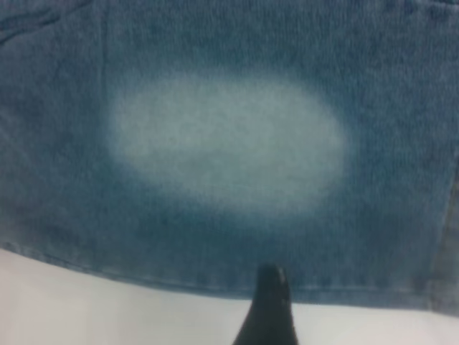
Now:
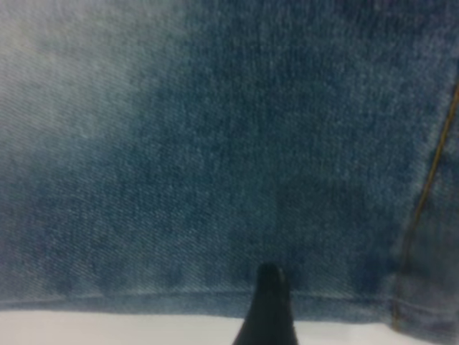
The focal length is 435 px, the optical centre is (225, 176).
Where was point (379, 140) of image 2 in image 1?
[429, 225]
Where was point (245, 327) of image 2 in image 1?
on the gripper
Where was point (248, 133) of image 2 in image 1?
[370, 218]
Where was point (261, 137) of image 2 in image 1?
[375, 220]
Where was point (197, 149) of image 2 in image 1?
[346, 223]
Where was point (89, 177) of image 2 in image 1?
[293, 233]
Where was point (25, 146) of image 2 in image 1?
[265, 218]
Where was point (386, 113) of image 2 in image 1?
[431, 214]
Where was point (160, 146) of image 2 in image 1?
[328, 221]
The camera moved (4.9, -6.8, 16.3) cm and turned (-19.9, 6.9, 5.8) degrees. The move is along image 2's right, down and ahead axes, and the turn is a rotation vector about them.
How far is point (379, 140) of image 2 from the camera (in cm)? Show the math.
Same point in image 1: (429, 225)
Lens distortion: small
Corrected for the turn = (429, 225) rotated by (19.9, -6.9, -5.8) degrees = (369, 55)
Disparity in y = 55 - 140 = -85 px
Pixels from centre = 55 - 176 = -121 px
Depth = (focal length · move down - pixels from centre · move ahead) / disparity = (435 · (-6.8) - (-121) · 16.3) / (-85) = (-2958 - (-1972.3)) / (-85) = -985.7 / (-85) = 11.6 cm
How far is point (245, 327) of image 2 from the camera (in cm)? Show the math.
Same point in image 1: it moves with the camera, so can't triangulate
Depth ≈ 9.2 cm
